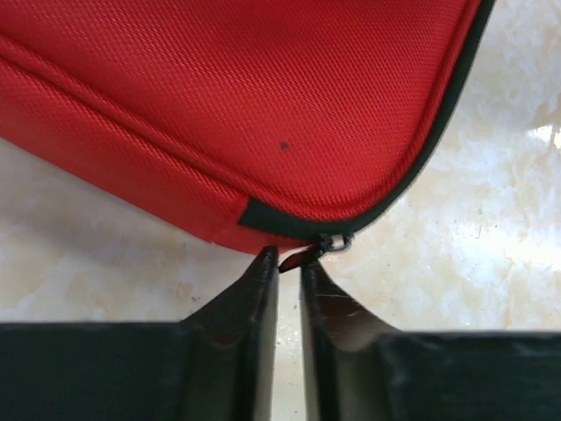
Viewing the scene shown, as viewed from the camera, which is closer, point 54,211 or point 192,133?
point 192,133

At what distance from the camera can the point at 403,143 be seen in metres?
0.131

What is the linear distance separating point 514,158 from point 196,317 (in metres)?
0.274

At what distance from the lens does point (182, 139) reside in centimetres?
11.9

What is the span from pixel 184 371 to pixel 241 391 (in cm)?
2.3

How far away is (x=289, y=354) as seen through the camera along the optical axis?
205 mm

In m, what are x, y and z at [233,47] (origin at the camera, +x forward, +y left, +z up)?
(0.122, 0.015, 0.052)

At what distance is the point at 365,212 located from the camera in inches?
5.03

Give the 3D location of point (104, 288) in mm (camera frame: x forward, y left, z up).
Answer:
(186, 86, -38)

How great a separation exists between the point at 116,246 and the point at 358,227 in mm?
126

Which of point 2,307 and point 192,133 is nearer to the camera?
point 192,133

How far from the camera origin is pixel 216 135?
11.9 centimetres

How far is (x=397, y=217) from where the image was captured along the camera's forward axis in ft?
0.778

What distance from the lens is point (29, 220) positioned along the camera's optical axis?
18.2 cm

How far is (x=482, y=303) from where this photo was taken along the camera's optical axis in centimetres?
24.3

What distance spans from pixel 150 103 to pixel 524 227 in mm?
262

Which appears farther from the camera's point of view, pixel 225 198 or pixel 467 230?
pixel 467 230
